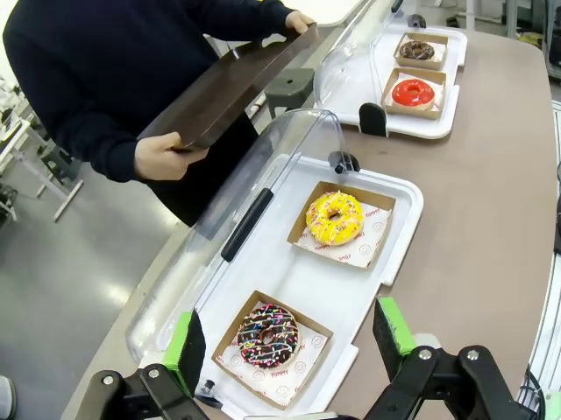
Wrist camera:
**Question:** Before I do anything, I need to know how wide the yellow donut located at (334, 216) is.
**Answer:** 9.2 cm.

